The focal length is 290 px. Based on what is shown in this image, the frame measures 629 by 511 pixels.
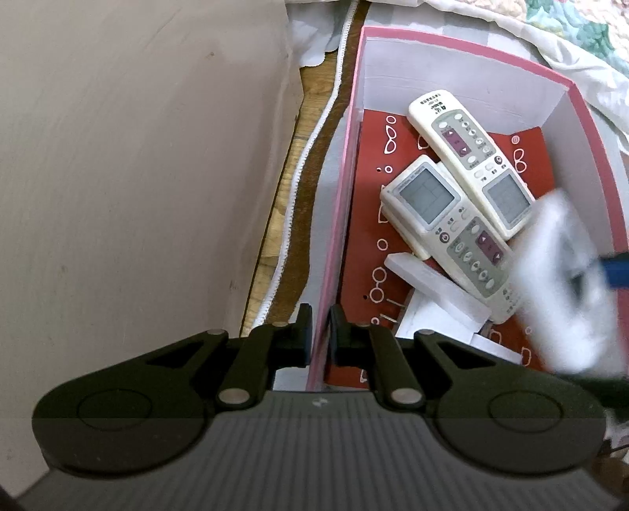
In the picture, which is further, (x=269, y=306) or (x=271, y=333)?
(x=269, y=306)

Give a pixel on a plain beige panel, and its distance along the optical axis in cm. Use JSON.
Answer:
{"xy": [137, 177], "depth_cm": 10.0}

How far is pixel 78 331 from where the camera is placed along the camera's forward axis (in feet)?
0.25

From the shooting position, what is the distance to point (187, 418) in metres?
0.05

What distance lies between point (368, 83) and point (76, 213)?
0.24 m

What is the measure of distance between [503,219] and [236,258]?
210mm

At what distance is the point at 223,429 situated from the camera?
50 millimetres

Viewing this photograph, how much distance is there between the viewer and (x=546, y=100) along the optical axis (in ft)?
0.58

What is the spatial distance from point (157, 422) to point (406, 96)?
28.0 centimetres

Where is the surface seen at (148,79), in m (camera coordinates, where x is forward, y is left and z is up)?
(0.090, 0.068, 0.067)

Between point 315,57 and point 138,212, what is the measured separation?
1.037ft

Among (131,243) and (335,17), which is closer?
(131,243)

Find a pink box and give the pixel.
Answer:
[451, 43]

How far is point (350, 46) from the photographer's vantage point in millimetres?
309

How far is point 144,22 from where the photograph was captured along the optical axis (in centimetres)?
7.5

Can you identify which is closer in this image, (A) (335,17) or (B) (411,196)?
(B) (411,196)

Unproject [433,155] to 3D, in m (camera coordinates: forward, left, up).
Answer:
(0.243, -0.103, 0.082)

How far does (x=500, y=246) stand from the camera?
7.68 inches

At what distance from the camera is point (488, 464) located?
0.04m
